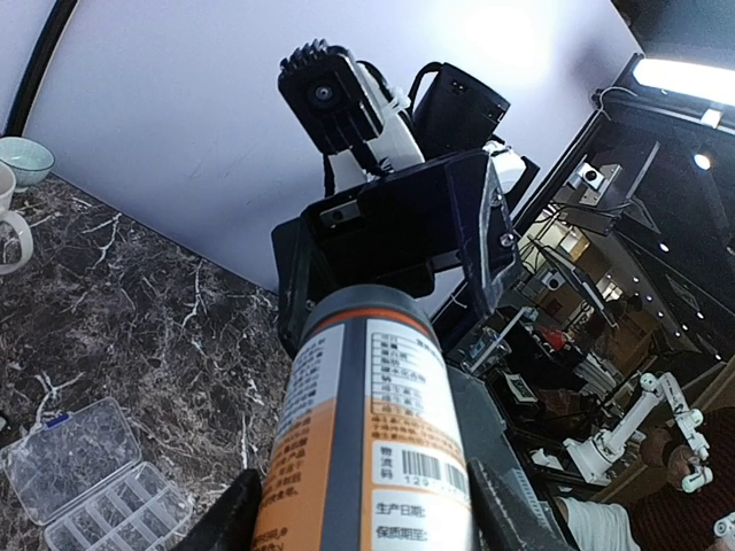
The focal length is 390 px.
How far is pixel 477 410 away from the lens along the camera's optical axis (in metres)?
0.843

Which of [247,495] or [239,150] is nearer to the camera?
[247,495]

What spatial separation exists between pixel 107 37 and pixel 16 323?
530 mm

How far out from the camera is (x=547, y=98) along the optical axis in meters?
0.689

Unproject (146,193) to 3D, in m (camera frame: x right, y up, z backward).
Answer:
(-0.404, 0.160, -0.669)

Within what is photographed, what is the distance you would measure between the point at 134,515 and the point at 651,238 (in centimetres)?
574.5

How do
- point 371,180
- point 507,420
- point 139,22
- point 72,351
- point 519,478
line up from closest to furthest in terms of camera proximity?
point 371,180 < point 72,351 < point 139,22 < point 519,478 < point 507,420

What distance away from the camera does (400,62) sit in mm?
630

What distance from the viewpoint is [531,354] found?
3.257 metres

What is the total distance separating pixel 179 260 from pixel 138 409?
324 mm

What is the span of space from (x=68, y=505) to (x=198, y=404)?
0.660 ft

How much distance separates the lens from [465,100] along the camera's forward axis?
0.766ft

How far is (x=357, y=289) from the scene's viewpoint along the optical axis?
0.137 metres

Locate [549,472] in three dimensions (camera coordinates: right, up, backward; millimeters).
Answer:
(447, -455, -768)

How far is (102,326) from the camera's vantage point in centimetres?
40.0

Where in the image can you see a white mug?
(25, 245)

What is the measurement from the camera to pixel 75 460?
0.258 m

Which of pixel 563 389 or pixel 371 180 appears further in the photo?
pixel 563 389
